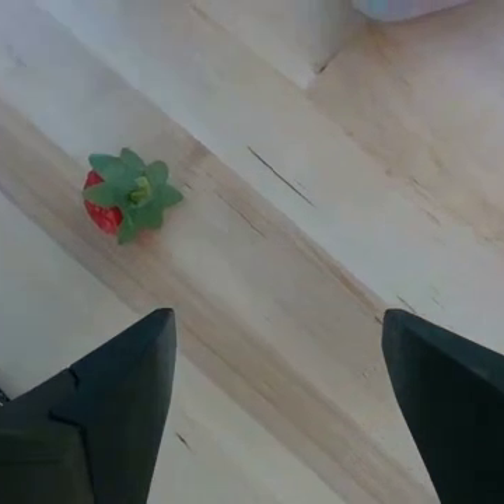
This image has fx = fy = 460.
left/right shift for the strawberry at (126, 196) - Left by 5.8 cm.
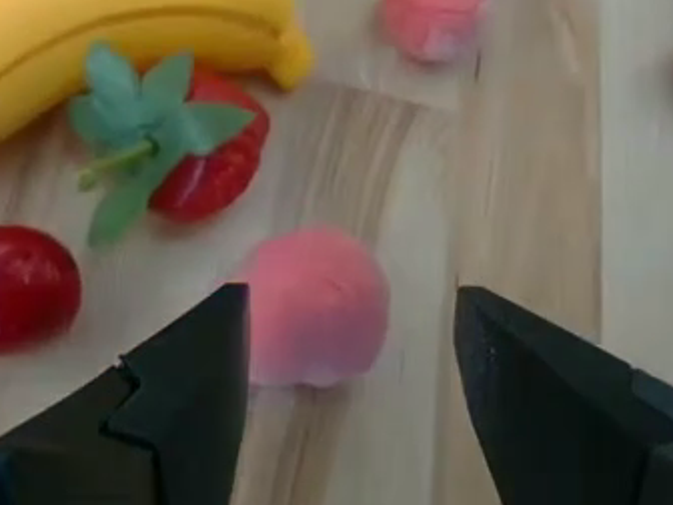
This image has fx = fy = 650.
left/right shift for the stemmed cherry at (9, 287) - Left by 6.1 cm.
